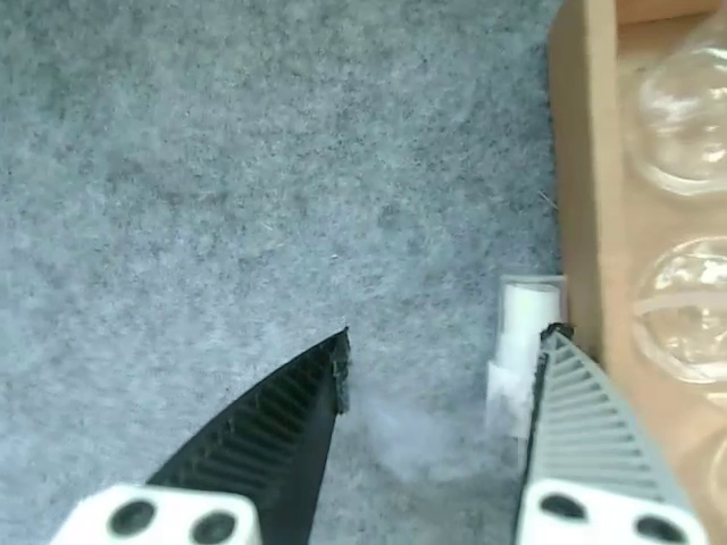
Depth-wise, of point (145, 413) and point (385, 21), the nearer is point (385, 21).
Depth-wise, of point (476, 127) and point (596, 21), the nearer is point (596, 21).
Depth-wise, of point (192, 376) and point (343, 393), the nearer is point (343, 393).
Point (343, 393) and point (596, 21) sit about 9.7 centimetres from each other.
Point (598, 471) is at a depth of 7.8 centimetres.
